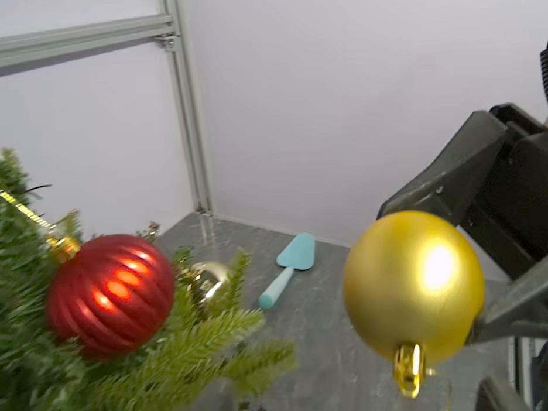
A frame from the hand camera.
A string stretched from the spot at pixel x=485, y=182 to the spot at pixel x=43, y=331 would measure 23 centimeters.
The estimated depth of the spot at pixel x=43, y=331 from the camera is 22 centimeters.
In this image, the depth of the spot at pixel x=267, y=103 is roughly 82 centimeters.
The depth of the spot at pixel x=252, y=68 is 81 centimeters.
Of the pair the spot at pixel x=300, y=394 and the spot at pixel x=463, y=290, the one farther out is the spot at pixel x=300, y=394.
